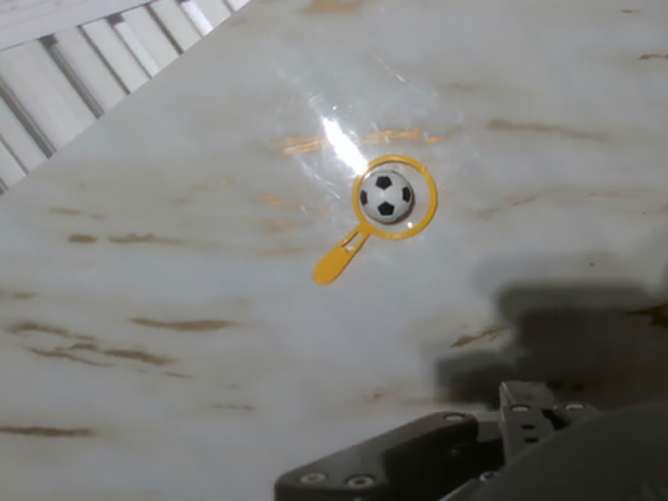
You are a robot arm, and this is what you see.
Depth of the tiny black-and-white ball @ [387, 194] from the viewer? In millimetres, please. 413
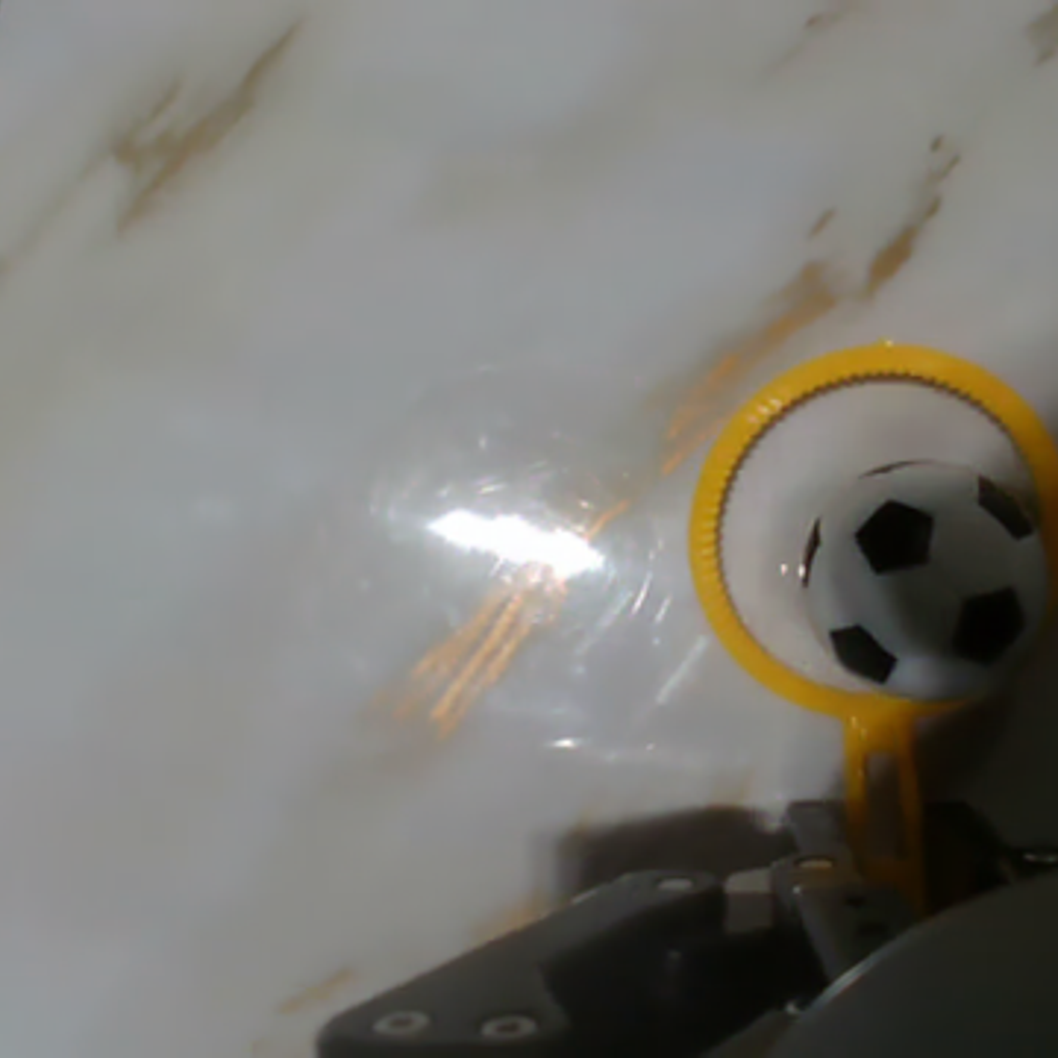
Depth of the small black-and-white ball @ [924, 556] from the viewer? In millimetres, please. 180
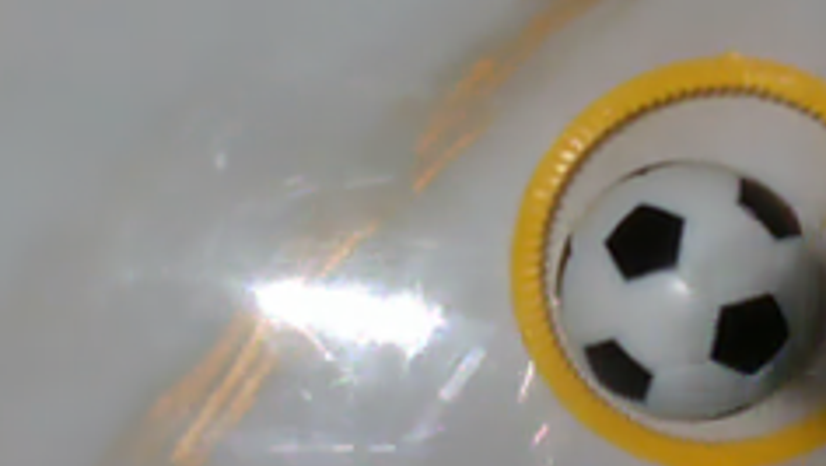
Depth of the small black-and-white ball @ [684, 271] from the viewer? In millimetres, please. 198
